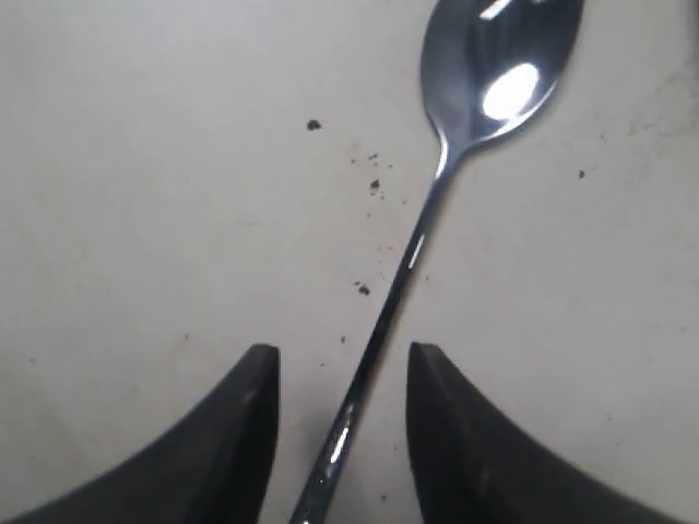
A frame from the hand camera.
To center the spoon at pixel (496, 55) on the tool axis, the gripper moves 4.2 centimeters to the right and 6.7 centimeters up.
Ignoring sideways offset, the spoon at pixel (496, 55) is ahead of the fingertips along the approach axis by 5.7 centimeters.
